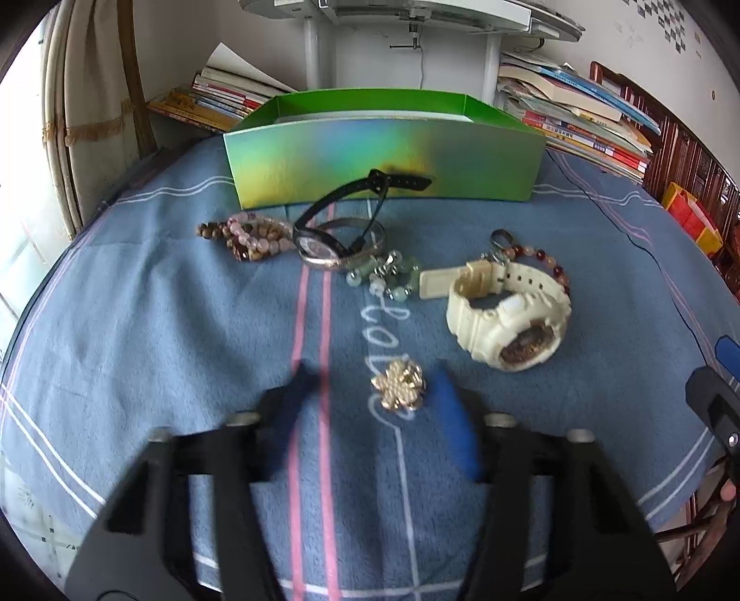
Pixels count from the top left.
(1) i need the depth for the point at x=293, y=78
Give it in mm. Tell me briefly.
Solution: Close to 452 mm.
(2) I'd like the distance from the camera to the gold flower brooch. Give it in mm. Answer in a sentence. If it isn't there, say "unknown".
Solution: It's about 116 mm away.
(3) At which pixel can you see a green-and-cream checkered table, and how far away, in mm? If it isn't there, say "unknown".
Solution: unknown
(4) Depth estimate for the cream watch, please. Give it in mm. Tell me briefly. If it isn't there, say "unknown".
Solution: 107 mm from the camera.
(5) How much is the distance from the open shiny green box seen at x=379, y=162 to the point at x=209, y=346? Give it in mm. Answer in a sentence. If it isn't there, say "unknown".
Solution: It comes to 178 mm.
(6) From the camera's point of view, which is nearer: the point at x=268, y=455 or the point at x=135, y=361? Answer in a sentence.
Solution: The point at x=268, y=455 is closest.
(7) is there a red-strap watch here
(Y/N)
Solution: N
